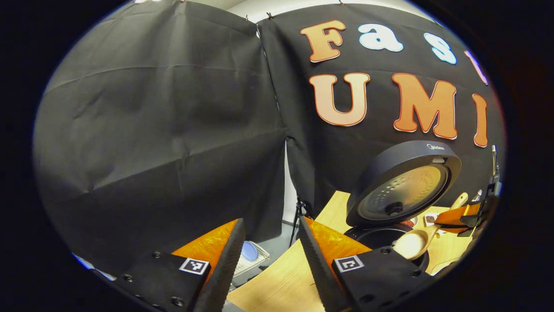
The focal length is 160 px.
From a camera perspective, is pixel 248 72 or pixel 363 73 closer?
pixel 363 73

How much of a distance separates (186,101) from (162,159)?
254 mm

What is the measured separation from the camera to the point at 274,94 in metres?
0.95

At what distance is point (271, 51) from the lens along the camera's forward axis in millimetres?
880

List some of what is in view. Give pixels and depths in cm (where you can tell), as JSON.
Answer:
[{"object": "counter", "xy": [286, 280]}, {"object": "rice cooker", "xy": [385, 235], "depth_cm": 26.6}]

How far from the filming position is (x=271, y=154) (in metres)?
0.92

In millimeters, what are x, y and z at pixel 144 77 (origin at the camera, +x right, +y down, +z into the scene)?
(-444, -303, 326)

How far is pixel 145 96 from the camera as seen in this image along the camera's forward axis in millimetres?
345

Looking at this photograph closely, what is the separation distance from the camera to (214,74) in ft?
1.88

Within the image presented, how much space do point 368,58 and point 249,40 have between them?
752mm

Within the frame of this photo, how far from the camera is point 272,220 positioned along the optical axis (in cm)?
116.0

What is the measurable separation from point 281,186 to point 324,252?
3.419 ft

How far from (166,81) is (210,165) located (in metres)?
0.41

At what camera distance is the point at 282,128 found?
3.252 ft

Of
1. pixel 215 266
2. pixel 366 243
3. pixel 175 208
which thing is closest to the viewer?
pixel 215 266

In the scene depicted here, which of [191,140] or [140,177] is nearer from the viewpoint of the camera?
[140,177]

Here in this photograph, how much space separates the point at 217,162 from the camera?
0.60m

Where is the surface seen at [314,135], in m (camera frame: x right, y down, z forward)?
(0.235, -0.145, 0.957)
